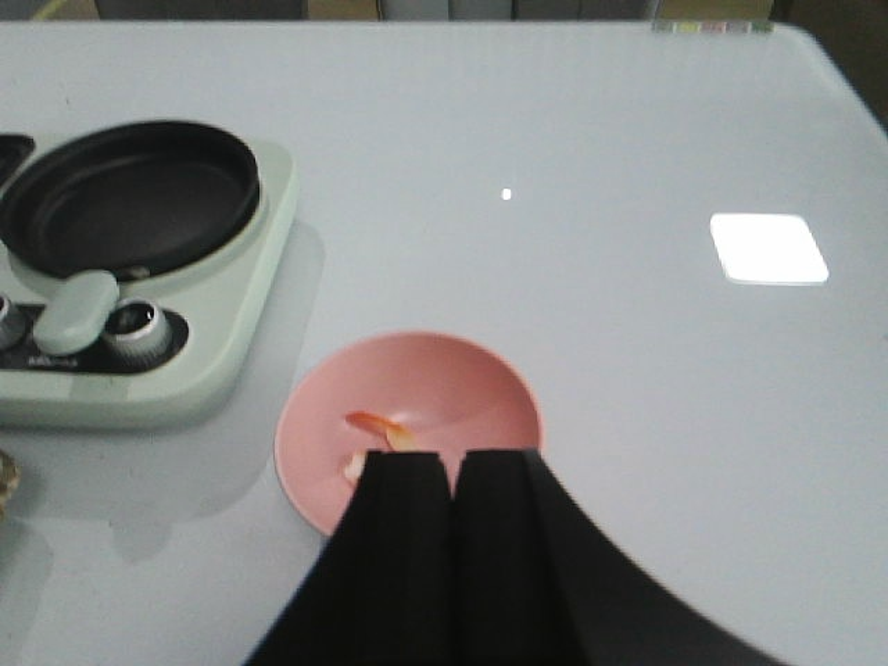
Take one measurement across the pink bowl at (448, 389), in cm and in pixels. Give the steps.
Physical size ≈ 13.3 cm
Edge pixels: (276, 463), (515, 373)
Size in the image = √((515 − 276)² + (463 − 373)²) = 255 px
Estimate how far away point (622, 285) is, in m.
0.500
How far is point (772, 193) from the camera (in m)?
0.570
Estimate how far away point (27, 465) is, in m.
0.404
